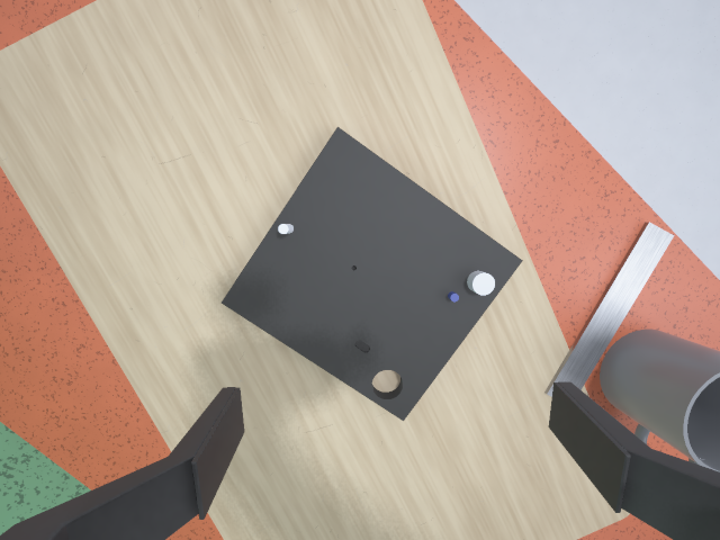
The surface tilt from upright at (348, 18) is 90°.
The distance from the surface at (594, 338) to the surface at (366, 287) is 22.2 centimetres.
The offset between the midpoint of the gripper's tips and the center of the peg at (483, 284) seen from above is 9.9 centimetres.
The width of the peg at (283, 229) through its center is 0.8 centimetres.
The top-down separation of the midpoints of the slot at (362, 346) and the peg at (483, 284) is 11.8 centimetres.
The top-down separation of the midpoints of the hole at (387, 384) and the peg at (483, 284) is 12.4 centimetres.
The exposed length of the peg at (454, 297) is 0.9 centimetres.
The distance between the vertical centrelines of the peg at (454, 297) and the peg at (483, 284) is 2.6 centimetres.
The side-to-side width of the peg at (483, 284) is 1.9 centimetres.
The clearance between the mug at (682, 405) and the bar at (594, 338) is 0.7 centimetres.
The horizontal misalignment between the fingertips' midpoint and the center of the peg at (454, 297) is 7.7 centimetres.
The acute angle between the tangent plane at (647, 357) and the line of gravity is 0°.
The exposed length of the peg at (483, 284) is 1.5 centimetres.
